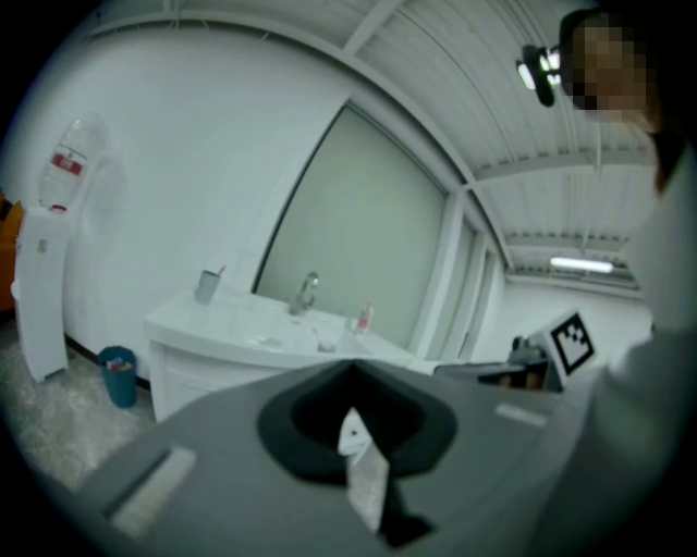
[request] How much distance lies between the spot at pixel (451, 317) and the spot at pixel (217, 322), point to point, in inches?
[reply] 100.7 in.
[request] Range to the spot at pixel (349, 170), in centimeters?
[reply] 112.4 cm.
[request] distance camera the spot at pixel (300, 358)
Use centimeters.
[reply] 43.1 cm.
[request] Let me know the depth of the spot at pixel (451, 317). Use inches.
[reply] 83.2 in.
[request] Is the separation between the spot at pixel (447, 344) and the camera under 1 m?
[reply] Nope.
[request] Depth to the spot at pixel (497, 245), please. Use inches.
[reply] 98.3 in.
